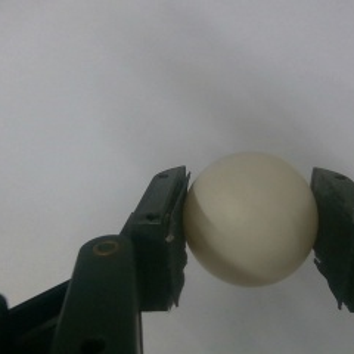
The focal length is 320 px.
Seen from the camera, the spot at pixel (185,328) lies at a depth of seventeen centimetres.
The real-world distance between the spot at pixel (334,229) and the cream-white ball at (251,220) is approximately two centimetres.
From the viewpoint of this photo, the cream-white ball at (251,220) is eight centimetres away.
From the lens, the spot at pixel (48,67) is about twenty-one centimetres away.
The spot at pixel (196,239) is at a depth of nine centimetres.
